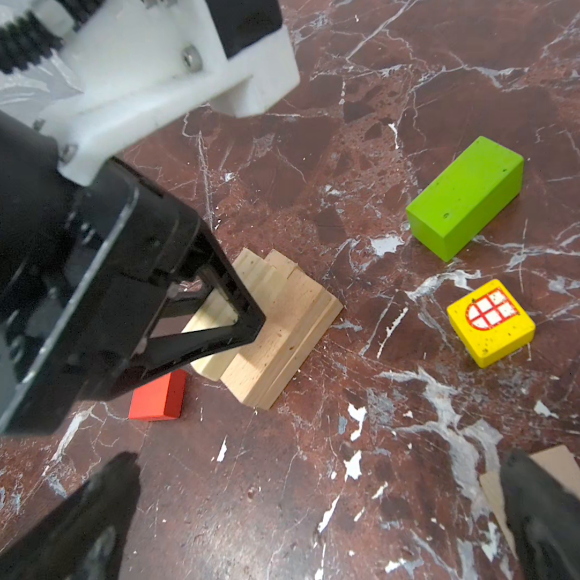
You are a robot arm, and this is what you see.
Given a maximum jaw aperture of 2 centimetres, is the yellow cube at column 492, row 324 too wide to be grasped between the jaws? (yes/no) yes
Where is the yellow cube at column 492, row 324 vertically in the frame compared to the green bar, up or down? down
